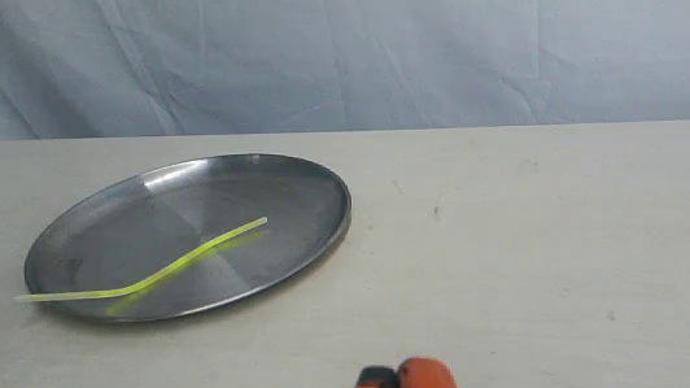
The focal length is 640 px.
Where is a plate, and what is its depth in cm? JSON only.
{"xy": [258, 191], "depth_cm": 60.8}
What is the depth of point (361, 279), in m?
0.477
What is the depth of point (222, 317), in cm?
45.4
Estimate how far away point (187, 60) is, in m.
0.860
